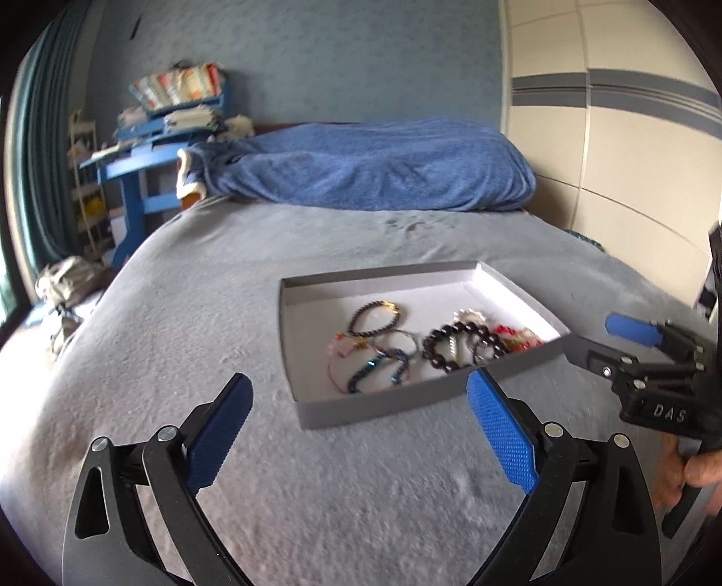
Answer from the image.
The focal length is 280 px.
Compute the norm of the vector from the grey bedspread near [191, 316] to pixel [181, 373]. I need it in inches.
Around 4 inches.
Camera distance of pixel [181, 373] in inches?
Around 9 inches.
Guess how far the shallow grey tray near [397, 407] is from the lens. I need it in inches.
Around 8 inches.
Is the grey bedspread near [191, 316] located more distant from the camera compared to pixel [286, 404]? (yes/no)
Yes.
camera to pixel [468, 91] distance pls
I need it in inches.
Around 58 inches.
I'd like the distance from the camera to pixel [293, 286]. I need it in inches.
Around 13 inches.
